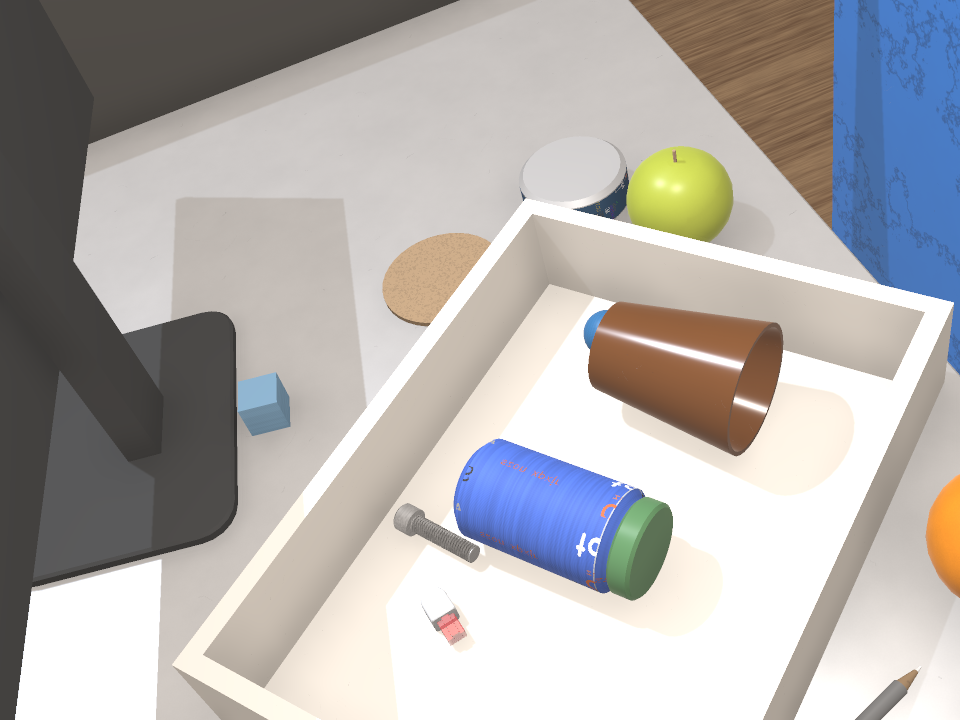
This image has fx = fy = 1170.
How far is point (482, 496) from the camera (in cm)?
69.7
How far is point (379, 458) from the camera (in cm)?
75.0
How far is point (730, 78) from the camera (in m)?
2.146
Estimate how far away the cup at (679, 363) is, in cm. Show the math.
Real span ~ 12.5 cm
Edges: (594, 335), (773, 395)
Span in the image = sqrt((773 - 594)**2 + (395 - 335)**2) = 189 px
Distance from the camera = focal length * real span / span in the image = 1170 * 12.5 / 189 = 77.4 cm
